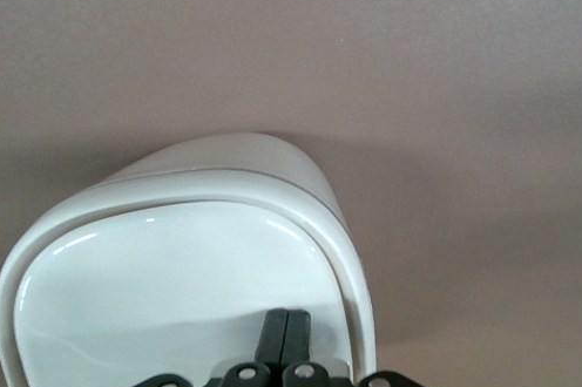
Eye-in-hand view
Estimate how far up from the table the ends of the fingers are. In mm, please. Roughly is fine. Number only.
134

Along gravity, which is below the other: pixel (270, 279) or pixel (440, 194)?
pixel (440, 194)

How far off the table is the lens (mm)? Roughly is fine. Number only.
271

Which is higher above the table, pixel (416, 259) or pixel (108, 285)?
pixel (108, 285)

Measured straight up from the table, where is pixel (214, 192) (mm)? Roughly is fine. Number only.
134

